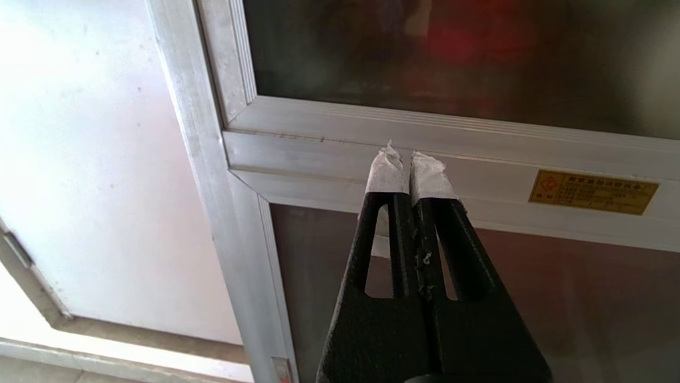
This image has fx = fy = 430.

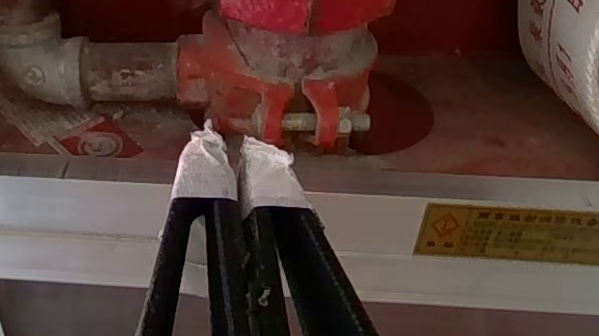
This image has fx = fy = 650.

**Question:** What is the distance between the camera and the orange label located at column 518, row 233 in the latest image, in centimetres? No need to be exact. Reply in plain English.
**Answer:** 34 cm or so.

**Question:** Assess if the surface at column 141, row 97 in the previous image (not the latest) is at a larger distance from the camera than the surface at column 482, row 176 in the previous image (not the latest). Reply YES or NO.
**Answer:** YES

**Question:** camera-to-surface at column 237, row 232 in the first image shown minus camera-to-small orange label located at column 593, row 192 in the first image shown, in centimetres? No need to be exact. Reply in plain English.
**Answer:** The surface at column 237, row 232 in the first image shown is farther by 12 cm.

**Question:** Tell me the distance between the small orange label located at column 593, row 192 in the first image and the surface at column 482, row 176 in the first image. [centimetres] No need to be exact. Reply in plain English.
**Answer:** 9 cm

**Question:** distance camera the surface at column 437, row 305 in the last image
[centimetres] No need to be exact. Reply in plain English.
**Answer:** The camera is 37 cm from the surface at column 437, row 305 in the last image.

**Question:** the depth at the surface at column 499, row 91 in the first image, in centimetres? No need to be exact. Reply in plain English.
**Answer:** Somewhere near 31 cm.

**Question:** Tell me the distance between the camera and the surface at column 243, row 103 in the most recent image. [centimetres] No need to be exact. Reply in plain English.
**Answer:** Looks like 34 cm.

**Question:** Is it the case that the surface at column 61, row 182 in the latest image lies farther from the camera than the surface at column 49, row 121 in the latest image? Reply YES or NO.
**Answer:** NO

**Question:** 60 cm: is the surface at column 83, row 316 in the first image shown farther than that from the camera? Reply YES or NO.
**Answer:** YES

